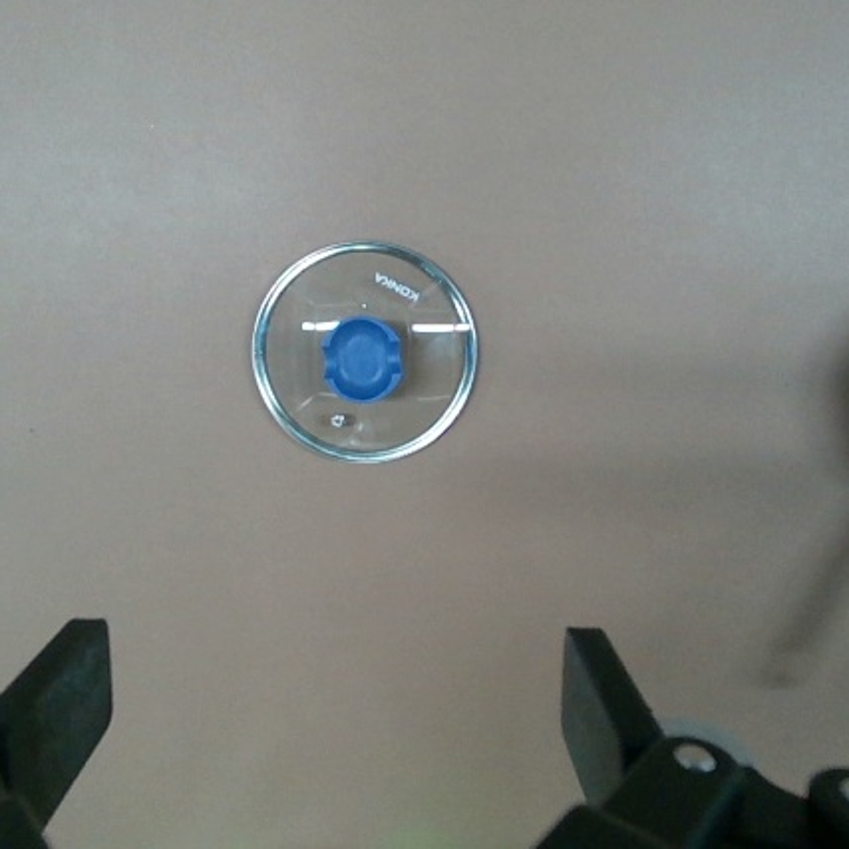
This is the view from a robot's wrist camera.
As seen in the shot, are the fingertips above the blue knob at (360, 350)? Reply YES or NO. NO.
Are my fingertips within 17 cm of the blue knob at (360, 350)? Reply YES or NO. NO.
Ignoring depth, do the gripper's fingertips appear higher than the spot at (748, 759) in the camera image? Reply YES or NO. YES.
